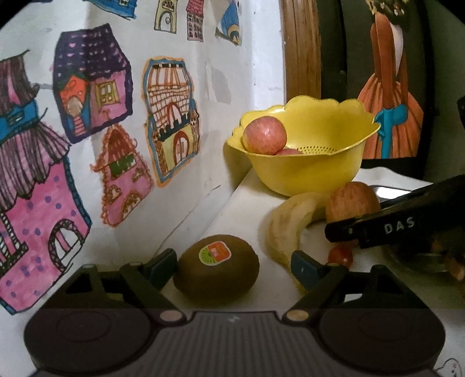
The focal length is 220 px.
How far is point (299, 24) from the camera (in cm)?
31.8
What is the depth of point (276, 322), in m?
0.06
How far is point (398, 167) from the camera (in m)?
0.79
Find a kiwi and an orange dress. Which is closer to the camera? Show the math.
Kiwi: pixel (218, 268), depth ≈ 13.5 cm
Orange dress: pixel (385, 90), depth ≈ 59.5 cm
Comparison: 13.5 < 59.5
Closer: kiwi
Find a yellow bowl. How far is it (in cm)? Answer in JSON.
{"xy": [330, 131], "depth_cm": 33.6}
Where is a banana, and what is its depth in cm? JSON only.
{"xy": [301, 210], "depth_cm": 22.1}
